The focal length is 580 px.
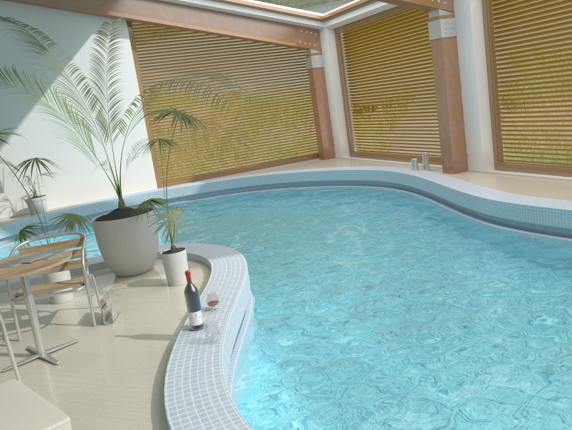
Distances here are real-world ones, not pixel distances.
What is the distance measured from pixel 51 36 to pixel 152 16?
2.05 meters

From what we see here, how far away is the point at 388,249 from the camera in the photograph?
6716 millimetres

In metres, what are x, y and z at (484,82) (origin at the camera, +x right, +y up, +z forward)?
(3.13, 2.08, 9.06)

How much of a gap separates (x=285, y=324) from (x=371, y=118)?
899 centimetres

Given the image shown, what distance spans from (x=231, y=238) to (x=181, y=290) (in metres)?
3.01

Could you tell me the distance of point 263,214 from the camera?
389 inches

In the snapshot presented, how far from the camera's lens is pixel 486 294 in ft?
16.3

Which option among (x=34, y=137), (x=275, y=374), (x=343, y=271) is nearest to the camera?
(x=275, y=374)

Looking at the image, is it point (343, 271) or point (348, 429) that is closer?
point (348, 429)

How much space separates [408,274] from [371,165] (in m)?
6.46

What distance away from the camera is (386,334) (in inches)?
176

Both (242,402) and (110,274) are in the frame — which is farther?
(110,274)

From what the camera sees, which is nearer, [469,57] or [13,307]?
[13,307]

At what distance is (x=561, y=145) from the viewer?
8.31 metres

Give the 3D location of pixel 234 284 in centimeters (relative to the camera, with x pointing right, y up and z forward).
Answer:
(-45, -61, 516)

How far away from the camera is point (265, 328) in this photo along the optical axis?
16.3 ft

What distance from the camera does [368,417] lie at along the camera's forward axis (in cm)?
342

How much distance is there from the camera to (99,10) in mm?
11835

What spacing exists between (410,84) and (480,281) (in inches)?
275

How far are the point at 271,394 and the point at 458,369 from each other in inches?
48.7

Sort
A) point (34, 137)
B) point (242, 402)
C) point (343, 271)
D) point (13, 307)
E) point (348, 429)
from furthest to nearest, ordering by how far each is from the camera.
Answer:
point (34, 137), point (343, 271), point (13, 307), point (242, 402), point (348, 429)

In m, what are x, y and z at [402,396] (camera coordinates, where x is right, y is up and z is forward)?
(0.71, -1.11, 3.58)

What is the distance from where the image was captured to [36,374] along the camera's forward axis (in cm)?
410
